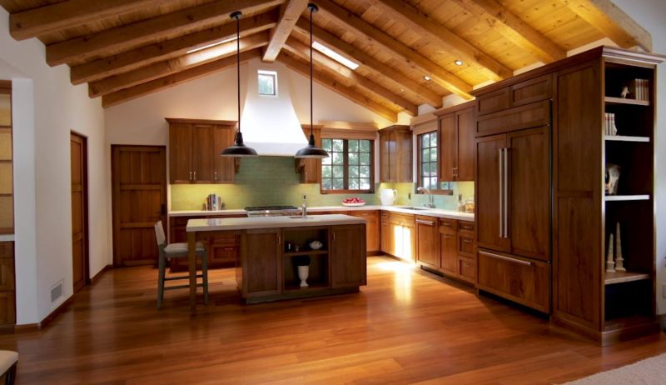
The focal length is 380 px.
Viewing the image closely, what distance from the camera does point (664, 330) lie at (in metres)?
3.56

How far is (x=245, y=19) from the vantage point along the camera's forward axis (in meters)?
5.30

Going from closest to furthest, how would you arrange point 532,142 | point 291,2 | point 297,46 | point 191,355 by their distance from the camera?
1. point 191,355
2. point 532,142
3. point 291,2
4. point 297,46

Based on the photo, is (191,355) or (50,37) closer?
(191,355)

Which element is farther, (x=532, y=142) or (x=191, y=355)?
(x=532, y=142)

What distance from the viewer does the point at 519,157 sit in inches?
157

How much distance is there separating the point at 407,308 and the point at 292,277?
57.3 inches

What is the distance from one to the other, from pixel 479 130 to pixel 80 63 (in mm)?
4902

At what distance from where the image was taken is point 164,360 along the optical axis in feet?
9.93

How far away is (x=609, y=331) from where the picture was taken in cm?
328

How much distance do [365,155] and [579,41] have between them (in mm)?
4347

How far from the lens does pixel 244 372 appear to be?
2.82m

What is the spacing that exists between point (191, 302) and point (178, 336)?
579 millimetres

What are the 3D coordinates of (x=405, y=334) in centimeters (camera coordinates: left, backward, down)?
(-66, -351, 129)

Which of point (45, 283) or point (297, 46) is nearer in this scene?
point (45, 283)

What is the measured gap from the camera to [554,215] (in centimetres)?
363

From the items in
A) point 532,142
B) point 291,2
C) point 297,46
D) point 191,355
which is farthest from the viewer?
point 297,46

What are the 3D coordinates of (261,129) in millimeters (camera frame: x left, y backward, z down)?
(1210, -6543, -1069)

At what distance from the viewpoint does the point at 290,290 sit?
4531 mm

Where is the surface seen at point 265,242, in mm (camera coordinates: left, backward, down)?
(782, -4434, 580)

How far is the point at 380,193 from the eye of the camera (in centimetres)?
787

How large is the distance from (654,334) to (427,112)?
4.57 metres

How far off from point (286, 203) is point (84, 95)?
11.8 ft
